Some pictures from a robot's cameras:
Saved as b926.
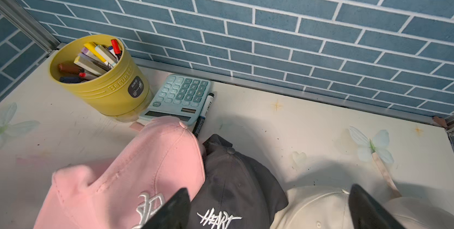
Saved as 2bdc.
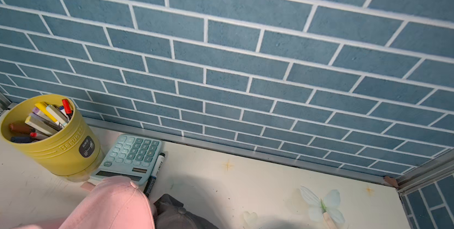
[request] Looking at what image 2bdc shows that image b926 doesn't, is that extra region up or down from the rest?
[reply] up
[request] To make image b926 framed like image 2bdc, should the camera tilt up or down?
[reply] up
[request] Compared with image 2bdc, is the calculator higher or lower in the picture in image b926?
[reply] higher
